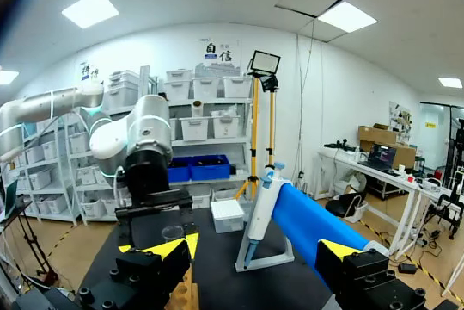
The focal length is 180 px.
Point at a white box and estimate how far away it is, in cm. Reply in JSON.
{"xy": [228, 213], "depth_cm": 61.2}
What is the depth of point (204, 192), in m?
2.166
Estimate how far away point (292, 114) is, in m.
2.476
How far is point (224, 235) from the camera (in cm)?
59.4
